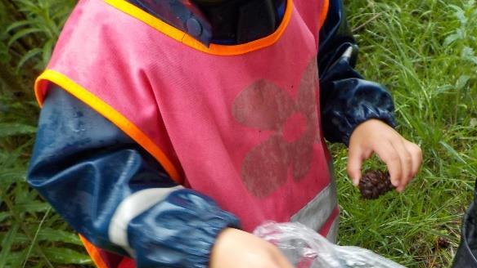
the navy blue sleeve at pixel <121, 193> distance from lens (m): 1.01
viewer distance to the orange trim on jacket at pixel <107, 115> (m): 1.01
